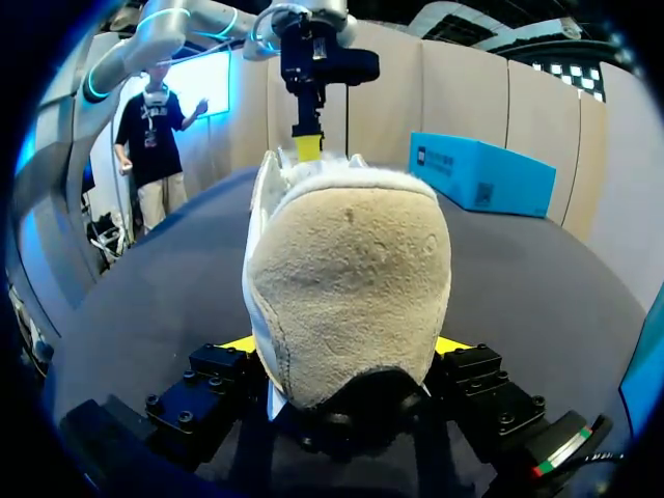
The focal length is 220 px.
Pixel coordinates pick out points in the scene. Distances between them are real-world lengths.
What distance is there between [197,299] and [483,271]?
30.3 cm

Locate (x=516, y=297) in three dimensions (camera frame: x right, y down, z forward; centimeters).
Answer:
(17.5, 4.3, 17.4)

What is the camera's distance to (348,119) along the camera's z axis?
139.0 cm

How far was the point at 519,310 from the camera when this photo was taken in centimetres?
15.8

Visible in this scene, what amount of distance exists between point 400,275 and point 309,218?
0.03 m

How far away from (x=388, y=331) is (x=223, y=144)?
216.8cm

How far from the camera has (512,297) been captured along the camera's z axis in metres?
0.17

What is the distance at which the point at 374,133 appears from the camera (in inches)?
58.57

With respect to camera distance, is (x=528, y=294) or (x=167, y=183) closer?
(x=528, y=294)

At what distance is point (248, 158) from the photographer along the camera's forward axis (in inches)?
68.22

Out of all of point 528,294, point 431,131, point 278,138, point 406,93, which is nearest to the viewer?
point 528,294

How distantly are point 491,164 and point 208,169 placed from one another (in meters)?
2.19

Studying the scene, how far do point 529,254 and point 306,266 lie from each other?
34.1cm

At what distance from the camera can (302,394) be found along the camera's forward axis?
0.06m

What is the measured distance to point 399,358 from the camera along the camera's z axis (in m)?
0.06

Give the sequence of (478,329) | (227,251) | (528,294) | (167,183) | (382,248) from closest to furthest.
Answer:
(382,248), (478,329), (528,294), (227,251), (167,183)

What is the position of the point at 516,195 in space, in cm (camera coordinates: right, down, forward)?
(37.3, -13.2, 36.2)

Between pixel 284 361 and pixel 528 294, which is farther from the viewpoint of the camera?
pixel 528 294

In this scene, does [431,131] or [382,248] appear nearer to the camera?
[382,248]

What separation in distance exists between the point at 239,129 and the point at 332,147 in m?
0.92

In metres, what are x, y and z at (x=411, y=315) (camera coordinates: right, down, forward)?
(0.019, 0.018, 0.062)

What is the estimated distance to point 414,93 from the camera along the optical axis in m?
1.38

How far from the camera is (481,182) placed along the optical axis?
13.64 inches
